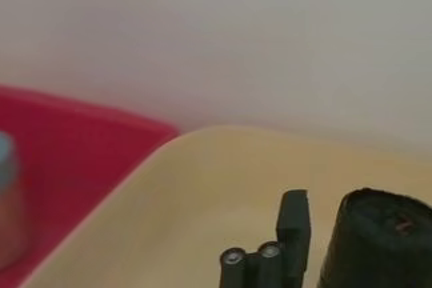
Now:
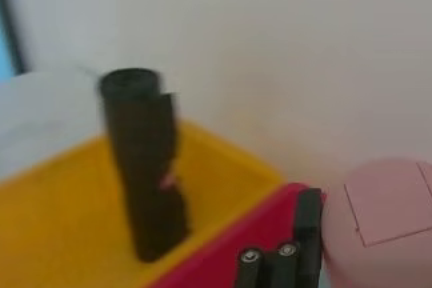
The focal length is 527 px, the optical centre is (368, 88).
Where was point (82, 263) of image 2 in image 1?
out of view
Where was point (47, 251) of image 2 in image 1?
out of view
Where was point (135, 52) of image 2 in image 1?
out of view
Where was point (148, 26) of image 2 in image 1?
out of view
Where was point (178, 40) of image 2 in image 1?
out of view
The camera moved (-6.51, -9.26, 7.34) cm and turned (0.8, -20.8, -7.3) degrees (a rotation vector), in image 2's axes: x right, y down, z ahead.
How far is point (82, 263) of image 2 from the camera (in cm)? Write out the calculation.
Match in image 1: out of view, so can't triangulate
Estimated depth ≈ 37.3 cm
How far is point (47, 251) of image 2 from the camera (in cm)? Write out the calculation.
Match in image 1: out of view, so can't triangulate
Estimated depth ≈ 37.7 cm
